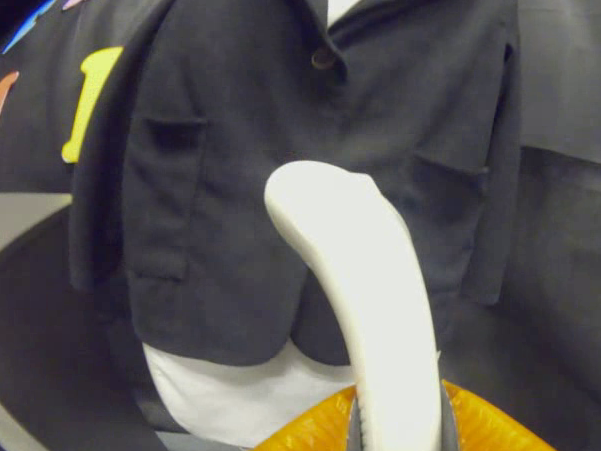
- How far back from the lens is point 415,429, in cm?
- 7.8 cm.
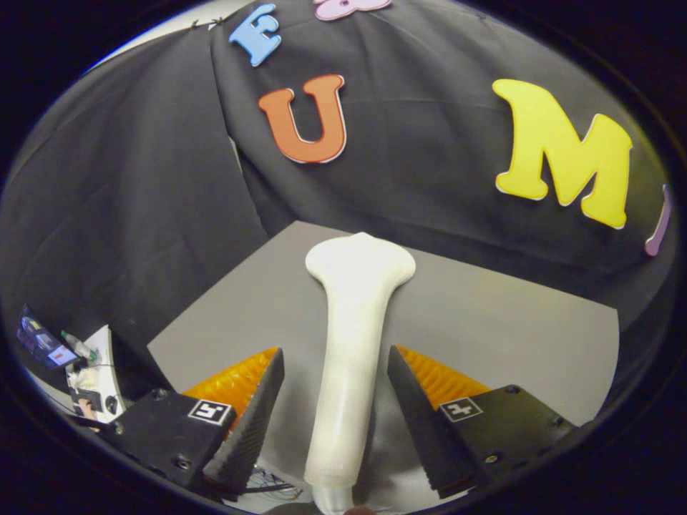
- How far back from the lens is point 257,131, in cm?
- 50.3 cm.
